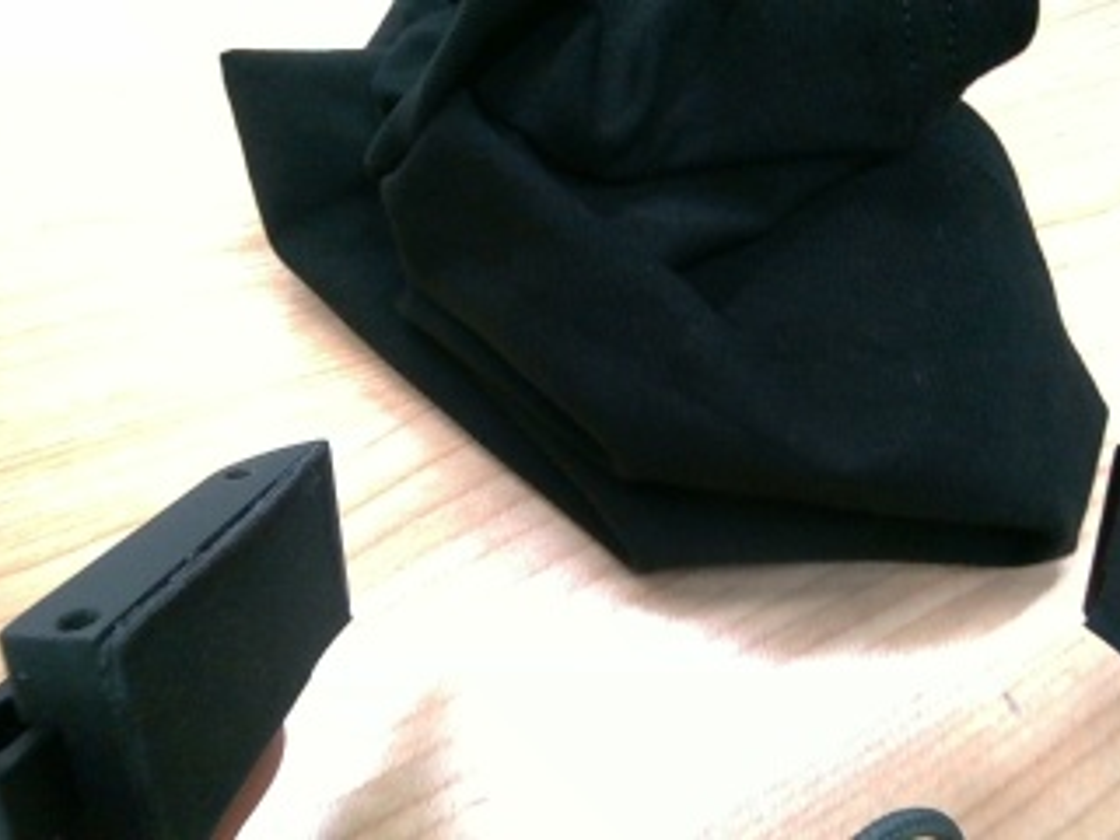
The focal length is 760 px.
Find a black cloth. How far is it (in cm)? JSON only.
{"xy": [652, 215], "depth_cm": 11.8}
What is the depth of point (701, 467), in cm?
10.7
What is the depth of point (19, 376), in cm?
15.1
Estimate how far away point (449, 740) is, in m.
0.109
